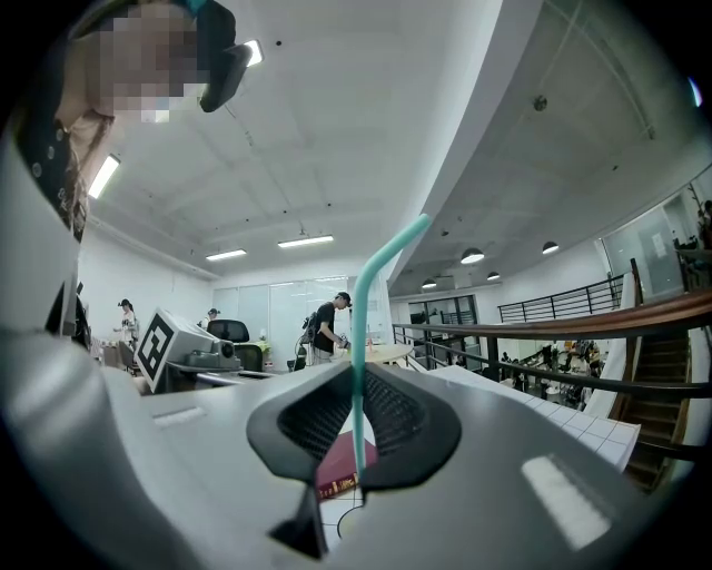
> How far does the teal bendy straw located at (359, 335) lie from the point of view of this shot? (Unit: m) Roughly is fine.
It's about 0.11 meters away.
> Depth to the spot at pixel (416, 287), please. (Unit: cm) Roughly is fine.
The spot at pixel (416, 287) sits about 562 centimeters away.
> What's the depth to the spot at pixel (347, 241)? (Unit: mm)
4532 millimeters from the camera.
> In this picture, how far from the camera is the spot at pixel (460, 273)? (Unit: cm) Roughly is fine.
The depth is 552 centimeters.
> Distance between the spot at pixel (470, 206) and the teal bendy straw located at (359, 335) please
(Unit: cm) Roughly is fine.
About 425 centimeters.
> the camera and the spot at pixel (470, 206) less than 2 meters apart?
no
